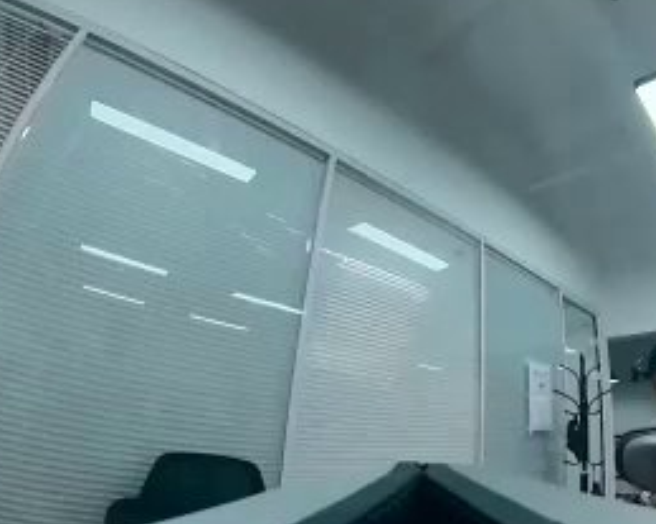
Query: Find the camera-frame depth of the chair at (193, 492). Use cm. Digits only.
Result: 96.6
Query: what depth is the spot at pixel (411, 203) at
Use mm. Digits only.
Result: 1874
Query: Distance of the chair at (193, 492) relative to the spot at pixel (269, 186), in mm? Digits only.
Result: 1069
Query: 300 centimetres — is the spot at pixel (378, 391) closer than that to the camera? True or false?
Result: True
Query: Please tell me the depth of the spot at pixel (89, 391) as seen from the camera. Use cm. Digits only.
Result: 99.7
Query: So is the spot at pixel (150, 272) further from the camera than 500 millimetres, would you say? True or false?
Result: True
